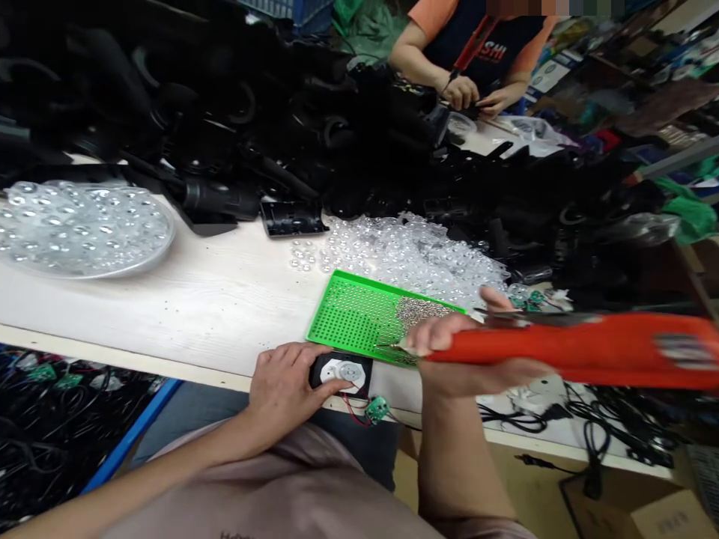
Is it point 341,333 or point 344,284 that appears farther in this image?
point 344,284

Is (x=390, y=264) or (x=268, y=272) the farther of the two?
(x=390, y=264)

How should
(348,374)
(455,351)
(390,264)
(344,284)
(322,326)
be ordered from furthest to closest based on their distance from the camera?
(390,264) > (344,284) > (322,326) > (348,374) > (455,351)

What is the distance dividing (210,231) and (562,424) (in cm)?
72.4

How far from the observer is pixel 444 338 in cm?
21.0

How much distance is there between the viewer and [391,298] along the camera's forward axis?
0.422m

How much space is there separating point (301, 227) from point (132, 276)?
27.8cm

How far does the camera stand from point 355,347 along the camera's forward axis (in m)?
0.357

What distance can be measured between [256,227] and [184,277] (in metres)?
0.159

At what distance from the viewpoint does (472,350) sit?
0.649 ft

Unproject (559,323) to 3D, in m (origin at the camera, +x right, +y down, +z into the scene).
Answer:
(0.120, 0.044, 0.164)

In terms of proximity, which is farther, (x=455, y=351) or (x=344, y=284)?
(x=344, y=284)

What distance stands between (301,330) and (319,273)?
0.126 m

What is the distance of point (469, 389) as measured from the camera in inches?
7.47

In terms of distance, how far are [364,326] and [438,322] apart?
0.173 m

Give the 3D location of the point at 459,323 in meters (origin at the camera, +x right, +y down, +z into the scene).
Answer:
(0.083, 0.061, 0.218)

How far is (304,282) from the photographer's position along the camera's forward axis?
0.386m

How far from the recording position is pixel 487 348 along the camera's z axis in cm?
19.1

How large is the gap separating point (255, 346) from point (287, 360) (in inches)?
2.53

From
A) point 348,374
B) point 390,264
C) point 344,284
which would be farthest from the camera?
point 390,264

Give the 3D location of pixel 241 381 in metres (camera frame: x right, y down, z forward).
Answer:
(-0.151, 0.190, 0.283)

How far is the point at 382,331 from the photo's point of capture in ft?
1.261

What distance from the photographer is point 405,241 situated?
430 mm
